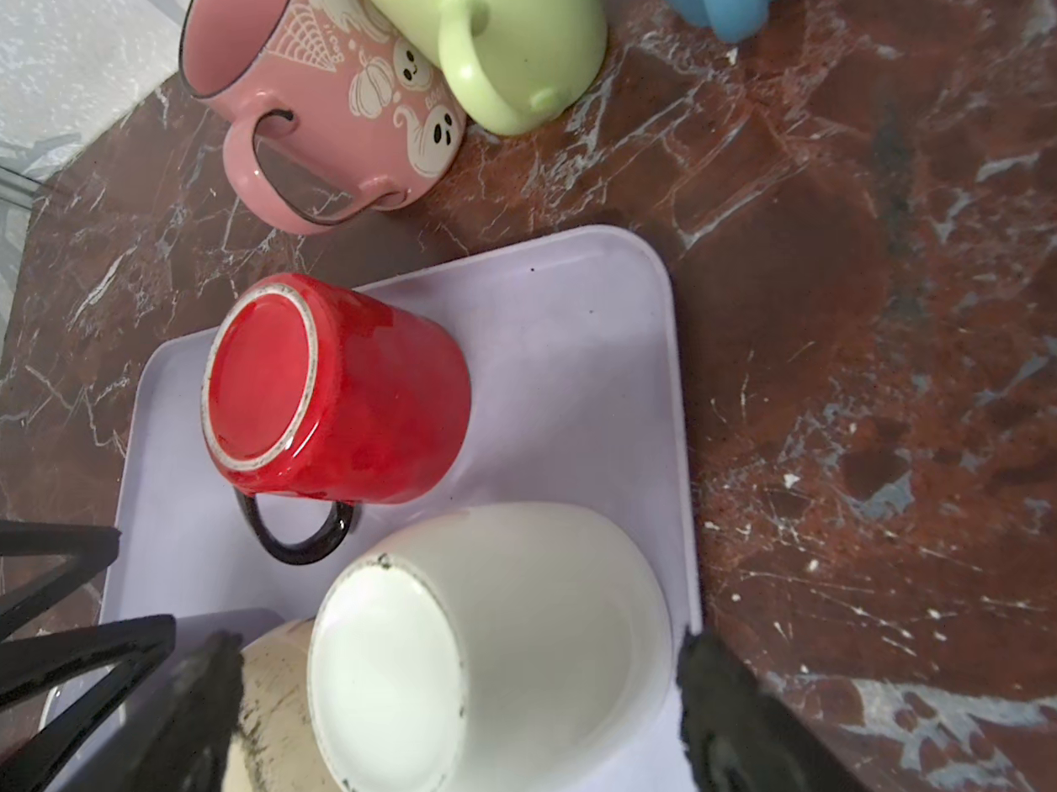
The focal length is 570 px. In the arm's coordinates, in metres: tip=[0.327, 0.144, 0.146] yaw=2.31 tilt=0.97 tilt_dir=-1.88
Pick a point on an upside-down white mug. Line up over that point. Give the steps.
Upside-down white mug: at (487, 665)
Spot straight below the gripper: (623, 612)
Offset right in the picture ≈ -0.013 m
Offset up in the picture ≈ -0.007 m
Picture right, in the arm's axes = (cos(yaw), sin(yaw)) = (cos(2.31), sin(2.31)) = (-0.674, 0.739)
Picture up, in the arm's axes = (-sin(yaw), cos(yaw)) = (-0.739, -0.674)
Move = offset right × picture right + offset up × picture up = -0.013 × (-0.674, 0.739) + (-0.007) × (-0.739, -0.674) = (0.014, -0.005) m
Target = tip + move = (0.327, 0.144) + (0.014, -0.005) = (0.341, 0.139) m
Length of the move = √(0.014² + (-0.005)²) = 0.015 m
Lined up to begin with (within 0.02 m)? 0.015 < 0.02, so yes
